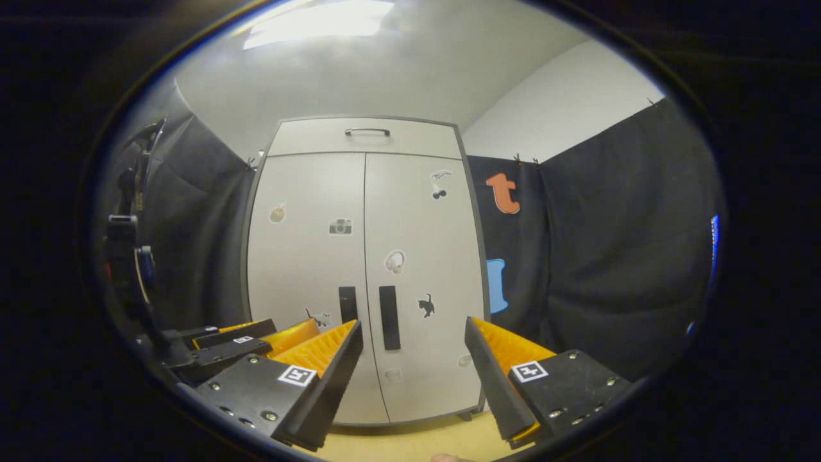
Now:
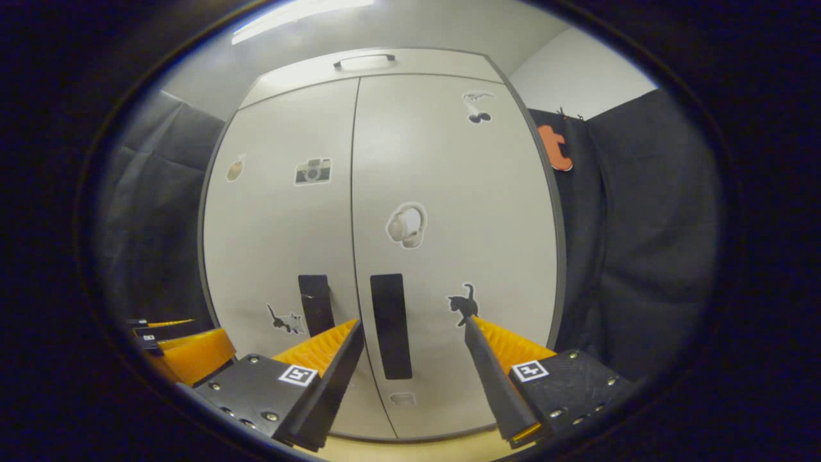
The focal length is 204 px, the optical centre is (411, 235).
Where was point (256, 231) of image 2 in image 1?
[299, 260]
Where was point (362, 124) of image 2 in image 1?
[369, 196]
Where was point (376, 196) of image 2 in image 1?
[379, 244]
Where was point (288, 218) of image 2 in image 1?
[325, 253]
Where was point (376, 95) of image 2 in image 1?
[377, 173]
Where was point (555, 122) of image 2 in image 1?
[509, 169]
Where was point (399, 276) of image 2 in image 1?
[393, 287]
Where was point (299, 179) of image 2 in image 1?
[331, 231]
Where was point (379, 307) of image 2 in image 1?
[383, 304]
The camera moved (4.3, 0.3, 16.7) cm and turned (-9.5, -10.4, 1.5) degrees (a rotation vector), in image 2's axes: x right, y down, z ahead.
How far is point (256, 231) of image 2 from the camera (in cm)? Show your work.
Match in image 1: (299, 260)
Lens distortion: too large to triangulate
Estimated depth ≈ 18.5 cm
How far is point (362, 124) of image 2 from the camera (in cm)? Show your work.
Match in image 1: (369, 196)
Lens distortion: too large to triangulate
Estimated depth ≈ 20.6 cm
